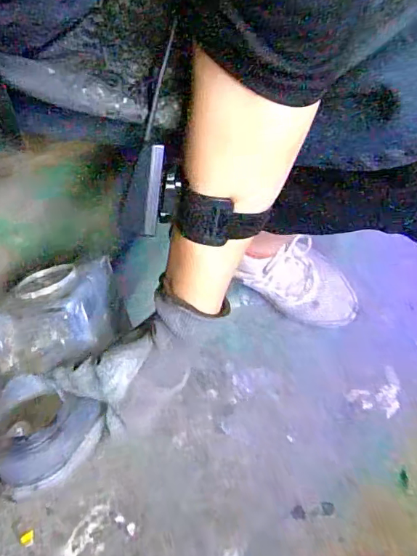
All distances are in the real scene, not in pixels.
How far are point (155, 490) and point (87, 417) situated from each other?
0.282 metres

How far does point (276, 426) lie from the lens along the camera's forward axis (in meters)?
0.651

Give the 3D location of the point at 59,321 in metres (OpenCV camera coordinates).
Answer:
(-0.130, 0.035, 0.374)

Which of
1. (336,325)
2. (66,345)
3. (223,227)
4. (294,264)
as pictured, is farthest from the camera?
(336,325)

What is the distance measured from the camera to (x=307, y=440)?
0.656m

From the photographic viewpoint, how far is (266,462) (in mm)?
643

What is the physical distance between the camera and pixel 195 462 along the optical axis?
0.621 m

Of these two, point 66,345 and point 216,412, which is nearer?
point 66,345

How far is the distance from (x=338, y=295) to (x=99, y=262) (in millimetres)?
329

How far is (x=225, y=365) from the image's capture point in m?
0.638

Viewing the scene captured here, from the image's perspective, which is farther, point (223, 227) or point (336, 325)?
point (336, 325)

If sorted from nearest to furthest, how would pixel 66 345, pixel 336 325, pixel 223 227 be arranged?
1. pixel 223 227
2. pixel 66 345
3. pixel 336 325

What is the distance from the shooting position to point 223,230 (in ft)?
0.985

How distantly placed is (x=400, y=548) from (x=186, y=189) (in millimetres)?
567

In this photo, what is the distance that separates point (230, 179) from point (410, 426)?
1.697 feet

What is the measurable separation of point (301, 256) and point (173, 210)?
304 millimetres

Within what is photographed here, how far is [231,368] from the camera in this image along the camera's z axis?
640 millimetres

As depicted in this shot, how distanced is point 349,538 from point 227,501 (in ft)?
0.501

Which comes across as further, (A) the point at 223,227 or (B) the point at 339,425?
(B) the point at 339,425

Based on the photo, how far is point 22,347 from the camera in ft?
1.281

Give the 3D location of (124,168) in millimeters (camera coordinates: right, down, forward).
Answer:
(-114, -152, 570)

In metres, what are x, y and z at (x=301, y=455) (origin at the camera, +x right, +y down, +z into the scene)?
(0.112, 0.221, 0.651)

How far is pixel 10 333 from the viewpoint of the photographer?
385 mm
